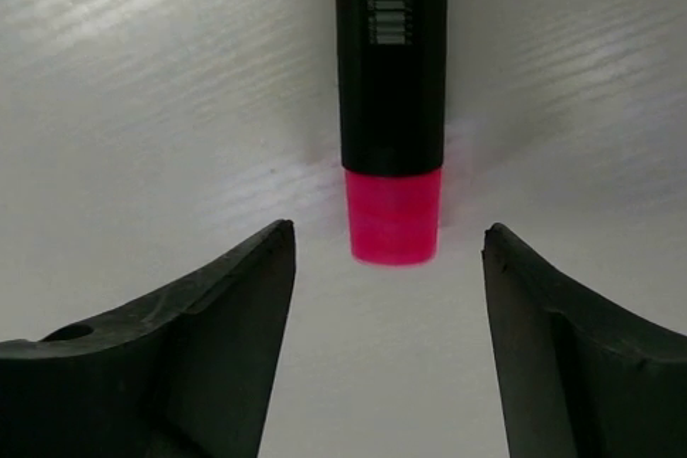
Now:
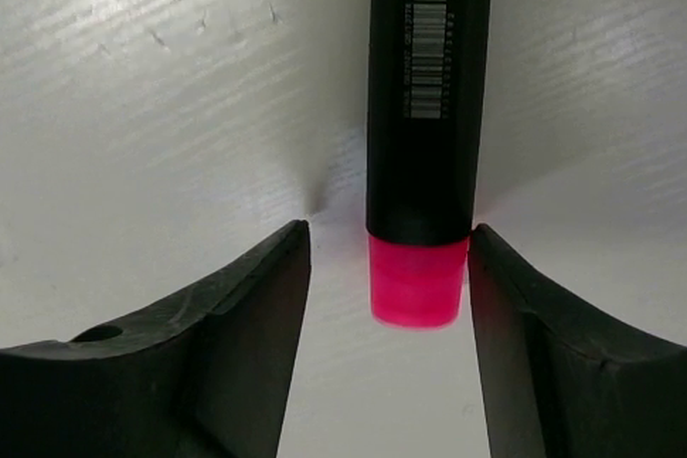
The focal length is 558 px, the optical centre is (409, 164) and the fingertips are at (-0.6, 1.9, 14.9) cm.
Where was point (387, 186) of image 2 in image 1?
[356, 115]
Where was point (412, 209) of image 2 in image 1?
[385, 138]
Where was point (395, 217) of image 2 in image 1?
[369, 149]
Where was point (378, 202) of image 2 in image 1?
[349, 132]
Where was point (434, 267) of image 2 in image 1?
[410, 200]
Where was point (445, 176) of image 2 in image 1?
[412, 105]
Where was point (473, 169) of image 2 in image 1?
[441, 104]
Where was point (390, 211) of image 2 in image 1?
[363, 143]
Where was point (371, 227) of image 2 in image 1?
[347, 163]
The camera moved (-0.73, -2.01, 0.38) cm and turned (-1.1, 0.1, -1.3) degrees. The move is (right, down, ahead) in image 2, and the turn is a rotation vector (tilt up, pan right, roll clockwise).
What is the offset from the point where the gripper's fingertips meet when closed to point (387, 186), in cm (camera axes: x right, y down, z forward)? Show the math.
In image 1: (356, 115)
Lens distortion: small
Without the rotation = (356, 115) rotated by (1.1, -0.1, 1.3) degrees = (356, 103)
Parallax in y = 103 − 186 = -83 px
Pixels from centre = 103 − 164 = -61 px
Depth = (focal length × move down − pixels from centre × move ahead) / parallax = (558 × (-2.01) − (-61) × 0.38) / (-83) = (-1121.58 − (-23.18)) / (-83) = -1098.4 / (-83) = 13.2 cm
Right of the camera = (x − centre x) × depth / focal length = (387 − 409) × 13.2 / 558 = -0.5 cm
Down from the camera = (y − centre y) × depth / focal length = (186 − 164) × 13.2 / 558 = 0.5 cm
From the fingertips = (right, down, depth) − fingertips = (-0.5, 0.5, 13.2) − (-0.6, 1.9, 14.9) = (0.1, -1.4, -1.7) cm
Is that point where the fingertips would close? no
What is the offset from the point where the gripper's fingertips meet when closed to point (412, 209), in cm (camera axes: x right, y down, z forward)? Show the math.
In image 1: (385, 138)
Lens distortion: small
Without the rotation = (385, 138) rotated by (1.1, -0.1, 1.3) degrees = (385, 127)
Parallax in y = 127 − 209 = -82 px
Pixels from centre = 127 − 164 = -37 px
Depth = (focal length × move down − pixels from centre × move ahead) / parallax = (558 × (-2.01) − (-37) × 0.38) / (-82) = (-1121.58 − (-14.06)) / (-82) = -1107.52 / (-82) = 13.5 cm
Right of the camera = (x − centre x) × depth / focal length = (412 − 409) × 13.5 / 558 = 0.1 cm
Down from the camera = (y − centre y) × depth / focal length = (209 − 164) × 13.5 / 558 = 1.1 cm
From the fingertips = (right, down, depth) − fingertips = (0.1, 1.1, 13.5) − (-0.6, 1.9, 14.9) = (0.7, -0.8, -1.4) cm
Is that point where the fingertips would close? maybe
